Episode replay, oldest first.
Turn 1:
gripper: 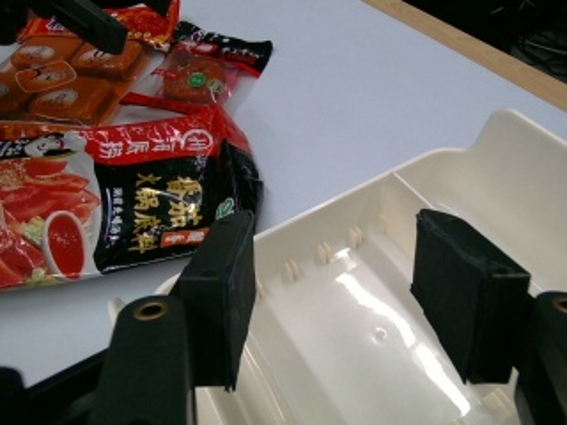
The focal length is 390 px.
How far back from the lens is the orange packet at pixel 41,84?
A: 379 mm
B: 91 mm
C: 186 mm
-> A
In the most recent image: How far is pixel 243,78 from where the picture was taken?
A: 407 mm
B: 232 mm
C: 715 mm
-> A
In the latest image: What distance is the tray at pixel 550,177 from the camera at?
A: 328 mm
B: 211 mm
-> B
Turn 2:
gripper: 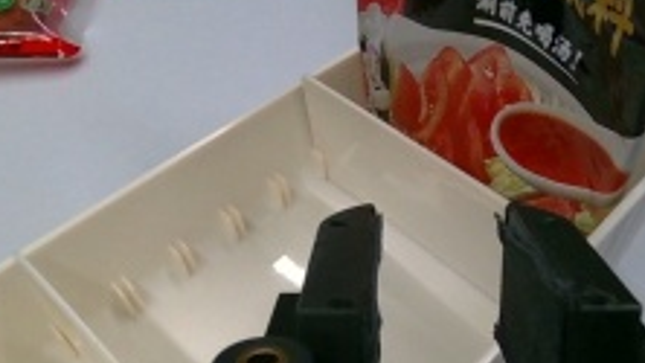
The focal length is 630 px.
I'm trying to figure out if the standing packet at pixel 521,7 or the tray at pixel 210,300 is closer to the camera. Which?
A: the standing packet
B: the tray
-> A
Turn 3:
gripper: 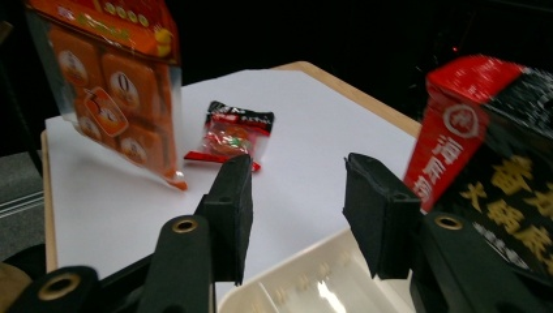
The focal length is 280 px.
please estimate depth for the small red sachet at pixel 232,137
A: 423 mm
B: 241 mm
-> A
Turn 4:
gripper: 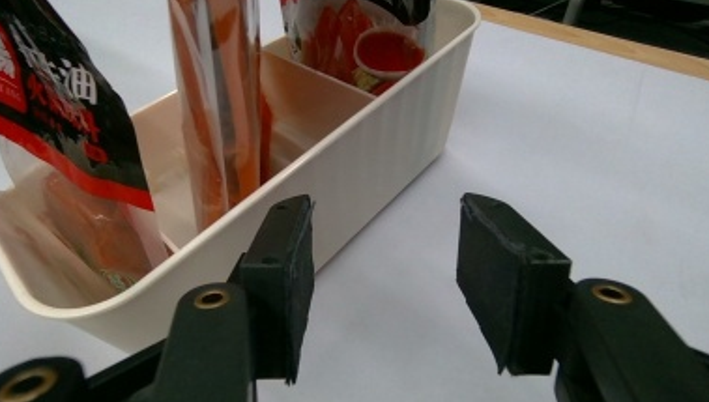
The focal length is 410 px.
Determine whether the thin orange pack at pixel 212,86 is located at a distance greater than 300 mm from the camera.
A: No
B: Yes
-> A
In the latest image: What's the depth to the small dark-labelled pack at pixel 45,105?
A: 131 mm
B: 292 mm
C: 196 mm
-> A
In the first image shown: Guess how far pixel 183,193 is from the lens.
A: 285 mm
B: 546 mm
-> A
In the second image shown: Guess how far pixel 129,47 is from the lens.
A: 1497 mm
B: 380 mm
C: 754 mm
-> B
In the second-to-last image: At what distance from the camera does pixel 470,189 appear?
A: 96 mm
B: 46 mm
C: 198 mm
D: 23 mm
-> C
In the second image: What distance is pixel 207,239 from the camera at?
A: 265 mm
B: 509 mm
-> A
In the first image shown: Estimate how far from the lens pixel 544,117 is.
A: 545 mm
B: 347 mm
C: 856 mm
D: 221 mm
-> B
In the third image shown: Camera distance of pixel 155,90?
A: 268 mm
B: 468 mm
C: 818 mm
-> A
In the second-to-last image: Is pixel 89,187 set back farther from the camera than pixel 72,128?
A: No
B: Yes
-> A
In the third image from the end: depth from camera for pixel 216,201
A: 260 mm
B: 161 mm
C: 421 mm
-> A
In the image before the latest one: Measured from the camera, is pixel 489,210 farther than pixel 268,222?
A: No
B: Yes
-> A
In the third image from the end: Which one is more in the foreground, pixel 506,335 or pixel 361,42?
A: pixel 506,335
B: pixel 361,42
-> A
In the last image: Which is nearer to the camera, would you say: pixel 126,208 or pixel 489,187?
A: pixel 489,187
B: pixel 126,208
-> B
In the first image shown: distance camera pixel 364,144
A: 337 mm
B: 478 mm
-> A
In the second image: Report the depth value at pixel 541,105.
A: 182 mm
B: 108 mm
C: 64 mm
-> A
